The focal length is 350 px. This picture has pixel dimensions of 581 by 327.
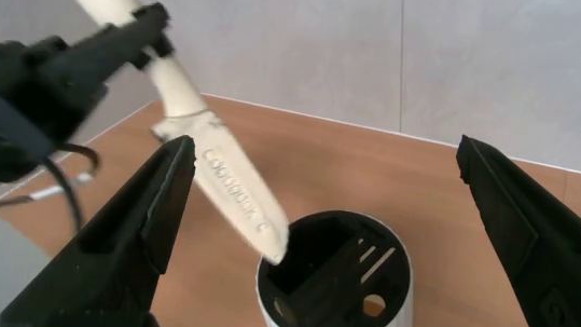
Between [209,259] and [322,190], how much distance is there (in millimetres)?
257

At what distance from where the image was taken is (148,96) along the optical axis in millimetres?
1122

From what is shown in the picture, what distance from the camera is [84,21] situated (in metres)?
0.918

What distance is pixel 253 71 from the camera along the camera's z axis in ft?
3.138

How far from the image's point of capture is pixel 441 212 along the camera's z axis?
62.6cm

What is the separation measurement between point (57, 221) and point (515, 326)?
0.904 meters

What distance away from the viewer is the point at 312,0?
28.24 inches

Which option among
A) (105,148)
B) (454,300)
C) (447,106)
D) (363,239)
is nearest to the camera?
(363,239)

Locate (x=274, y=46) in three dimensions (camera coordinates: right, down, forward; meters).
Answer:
(-0.038, -0.284, 0.856)

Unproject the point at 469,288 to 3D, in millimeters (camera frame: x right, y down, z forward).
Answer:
(263, 184, 513)

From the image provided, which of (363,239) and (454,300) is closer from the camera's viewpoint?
(363,239)

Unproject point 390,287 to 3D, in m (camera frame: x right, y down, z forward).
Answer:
(0.093, 0.114, 0.325)

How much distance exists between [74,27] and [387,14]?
2.581 ft

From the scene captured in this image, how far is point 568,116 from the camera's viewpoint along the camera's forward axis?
0.576 m

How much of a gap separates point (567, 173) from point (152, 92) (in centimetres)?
109.7

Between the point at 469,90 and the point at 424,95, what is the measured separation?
8.8 centimetres

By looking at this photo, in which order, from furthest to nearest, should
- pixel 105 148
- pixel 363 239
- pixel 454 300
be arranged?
pixel 105 148, pixel 454 300, pixel 363 239

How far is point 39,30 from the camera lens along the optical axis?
85.2 cm

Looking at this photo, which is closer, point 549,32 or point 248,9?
point 549,32

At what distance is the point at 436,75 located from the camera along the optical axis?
2.183 ft

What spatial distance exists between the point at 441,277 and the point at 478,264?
0.063 meters

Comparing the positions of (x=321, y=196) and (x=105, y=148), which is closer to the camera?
(x=321, y=196)

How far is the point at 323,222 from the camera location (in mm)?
389
